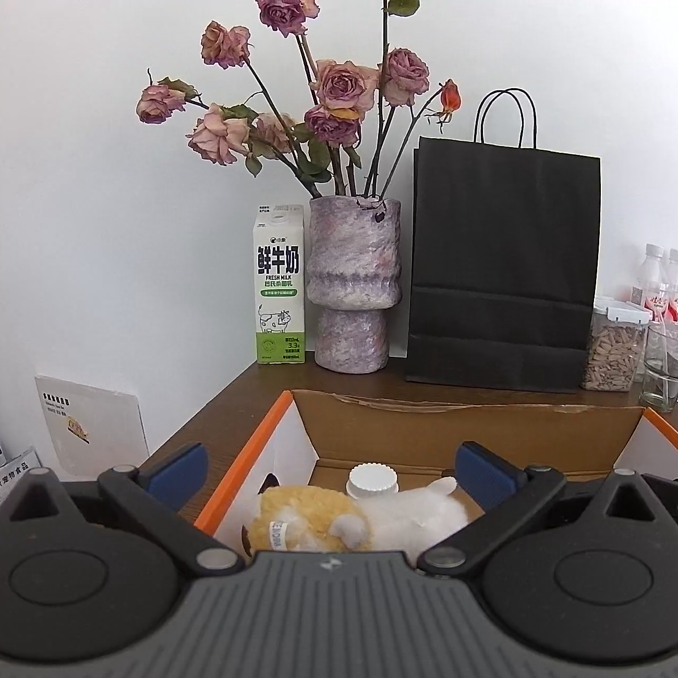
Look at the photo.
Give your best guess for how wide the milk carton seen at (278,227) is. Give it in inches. 2.8 in.
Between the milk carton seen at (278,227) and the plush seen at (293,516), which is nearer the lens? The plush.
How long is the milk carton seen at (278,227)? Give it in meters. 0.235 m.
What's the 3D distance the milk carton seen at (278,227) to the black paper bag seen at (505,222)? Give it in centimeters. 30.9 cm.
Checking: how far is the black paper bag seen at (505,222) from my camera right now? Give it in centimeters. 45.0 cm.
